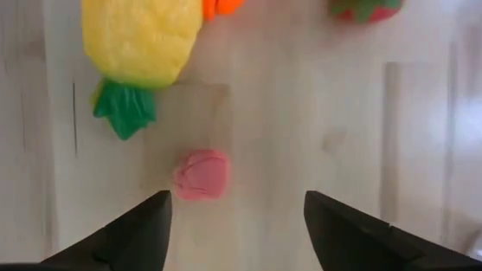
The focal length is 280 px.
To blur out the red strawberry @ (365, 16) for privacy, which half of the image can stay sharp, left or right?
[A] right
[B] left
[B] left
Would packing the red strawberry @ (365, 16) away shrink the tally of items right of the gripper in the camera's view?
[A] yes
[B] no
[A] yes
